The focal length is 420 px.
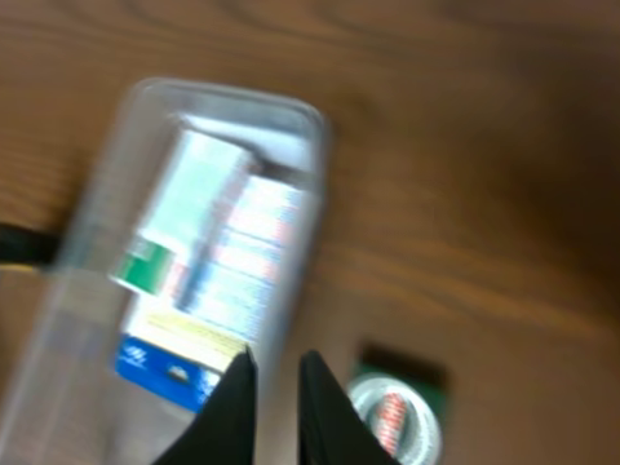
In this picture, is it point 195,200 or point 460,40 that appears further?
point 460,40

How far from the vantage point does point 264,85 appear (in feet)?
1.20

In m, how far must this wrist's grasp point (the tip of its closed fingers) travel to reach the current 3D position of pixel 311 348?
0.22

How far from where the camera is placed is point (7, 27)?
1.428ft

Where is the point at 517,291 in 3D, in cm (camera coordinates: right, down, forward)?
(14.0, 4.0, 29.7)

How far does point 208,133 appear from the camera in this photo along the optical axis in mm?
287

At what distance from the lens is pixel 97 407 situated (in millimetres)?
322

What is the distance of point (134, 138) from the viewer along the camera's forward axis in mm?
268

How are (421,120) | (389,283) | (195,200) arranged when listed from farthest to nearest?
(421,120) > (389,283) > (195,200)

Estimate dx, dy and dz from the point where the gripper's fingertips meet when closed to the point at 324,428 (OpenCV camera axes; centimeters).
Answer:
(1.0, -0.6, -3.2)

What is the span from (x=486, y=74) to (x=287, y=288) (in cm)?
22.7

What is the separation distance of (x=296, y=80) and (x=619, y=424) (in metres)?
0.33

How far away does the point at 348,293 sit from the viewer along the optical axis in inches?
12.33

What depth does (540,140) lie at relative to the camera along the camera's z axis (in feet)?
1.04

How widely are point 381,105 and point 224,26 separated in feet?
0.56

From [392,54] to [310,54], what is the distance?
0.227ft

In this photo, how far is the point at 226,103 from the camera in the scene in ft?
0.86

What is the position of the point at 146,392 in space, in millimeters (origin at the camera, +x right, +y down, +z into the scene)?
(-128, 125, 319)

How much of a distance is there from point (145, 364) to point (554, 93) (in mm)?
359

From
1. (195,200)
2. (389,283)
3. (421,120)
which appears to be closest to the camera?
(195,200)

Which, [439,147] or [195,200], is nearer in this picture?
[195,200]

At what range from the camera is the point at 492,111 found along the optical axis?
1.076 feet

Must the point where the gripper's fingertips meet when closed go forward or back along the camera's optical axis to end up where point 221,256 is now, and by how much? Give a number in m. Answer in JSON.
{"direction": "forward", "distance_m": 0.197}

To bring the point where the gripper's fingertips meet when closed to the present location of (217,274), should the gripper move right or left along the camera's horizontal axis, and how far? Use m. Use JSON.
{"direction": "left", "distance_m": 0.057}

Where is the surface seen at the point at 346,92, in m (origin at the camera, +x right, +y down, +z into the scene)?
(0.030, -0.117, 0.352)

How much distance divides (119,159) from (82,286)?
147 millimetres

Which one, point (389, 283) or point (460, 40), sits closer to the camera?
point (389, 283)
